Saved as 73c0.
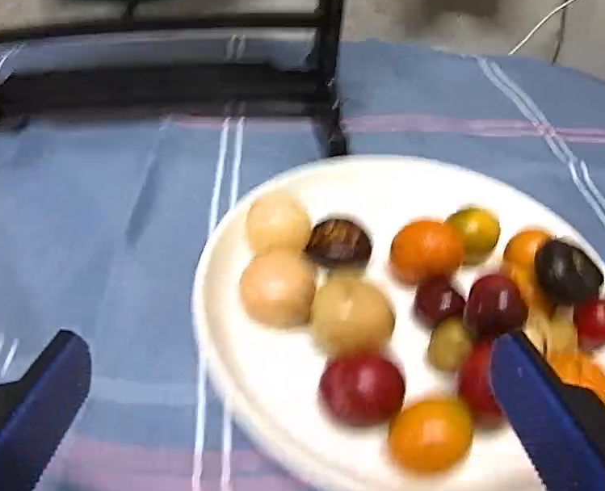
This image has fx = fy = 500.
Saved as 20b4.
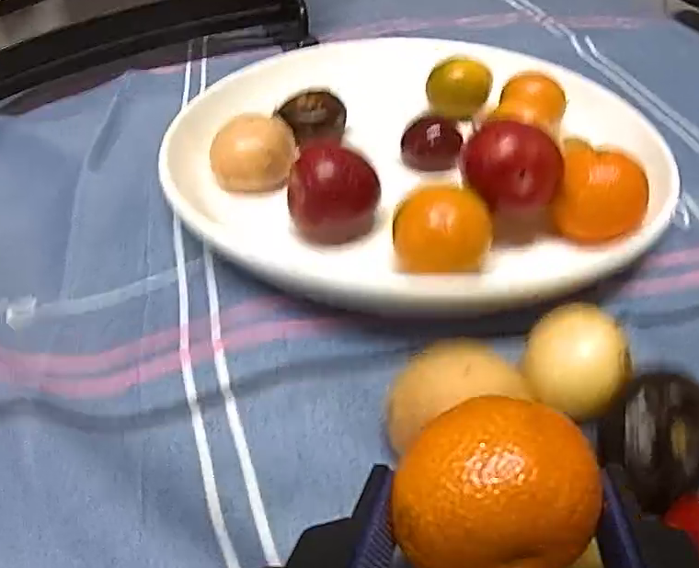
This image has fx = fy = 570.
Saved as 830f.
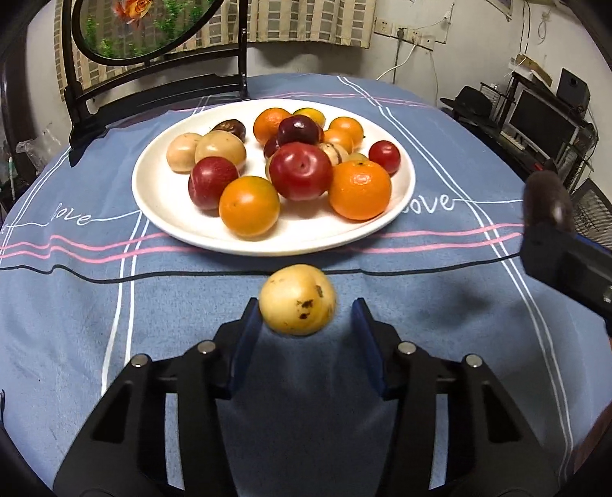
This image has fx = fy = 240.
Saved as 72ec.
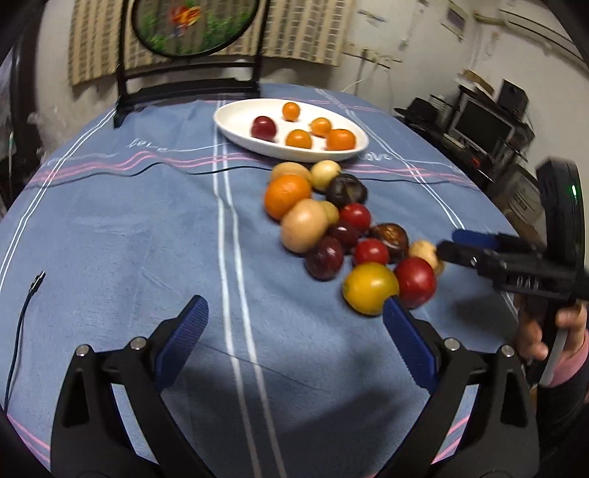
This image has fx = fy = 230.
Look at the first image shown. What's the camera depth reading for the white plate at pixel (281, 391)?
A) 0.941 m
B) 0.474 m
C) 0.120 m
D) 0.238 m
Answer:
D)
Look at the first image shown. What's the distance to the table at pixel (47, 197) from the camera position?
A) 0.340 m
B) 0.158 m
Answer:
A)
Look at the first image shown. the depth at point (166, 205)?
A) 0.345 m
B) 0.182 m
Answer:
A)
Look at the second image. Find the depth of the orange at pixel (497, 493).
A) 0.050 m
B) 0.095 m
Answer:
B)
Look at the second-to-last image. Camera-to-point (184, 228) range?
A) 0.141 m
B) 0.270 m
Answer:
A)
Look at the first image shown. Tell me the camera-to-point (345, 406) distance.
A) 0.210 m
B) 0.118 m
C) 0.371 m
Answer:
A)
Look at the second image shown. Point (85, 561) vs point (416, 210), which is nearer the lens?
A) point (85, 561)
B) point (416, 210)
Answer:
A)
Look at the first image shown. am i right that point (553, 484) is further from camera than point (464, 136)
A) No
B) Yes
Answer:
A)
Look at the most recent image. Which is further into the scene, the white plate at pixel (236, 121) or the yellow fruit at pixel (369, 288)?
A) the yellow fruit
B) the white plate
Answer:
B)
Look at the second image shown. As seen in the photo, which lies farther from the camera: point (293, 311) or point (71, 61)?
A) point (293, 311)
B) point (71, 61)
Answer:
B)
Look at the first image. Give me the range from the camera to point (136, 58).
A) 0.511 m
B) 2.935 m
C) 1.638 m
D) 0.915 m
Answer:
A)
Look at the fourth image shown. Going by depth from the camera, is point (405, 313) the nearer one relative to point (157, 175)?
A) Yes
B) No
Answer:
A)
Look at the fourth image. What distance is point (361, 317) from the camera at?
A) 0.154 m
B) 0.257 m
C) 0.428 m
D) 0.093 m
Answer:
A)
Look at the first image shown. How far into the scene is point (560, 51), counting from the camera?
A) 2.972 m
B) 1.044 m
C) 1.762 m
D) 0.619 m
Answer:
B)
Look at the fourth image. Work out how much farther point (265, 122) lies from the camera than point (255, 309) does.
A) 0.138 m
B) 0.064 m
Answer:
A)
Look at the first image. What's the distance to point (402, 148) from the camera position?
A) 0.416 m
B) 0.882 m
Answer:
A)
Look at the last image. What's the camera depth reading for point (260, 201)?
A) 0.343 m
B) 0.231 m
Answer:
B)
